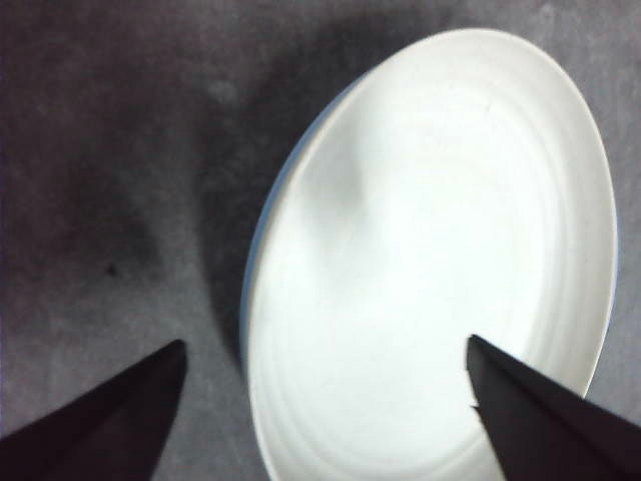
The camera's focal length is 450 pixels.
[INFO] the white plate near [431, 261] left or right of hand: Right
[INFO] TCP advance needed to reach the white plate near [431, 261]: 0.08 metres
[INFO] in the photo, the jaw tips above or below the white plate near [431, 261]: Below
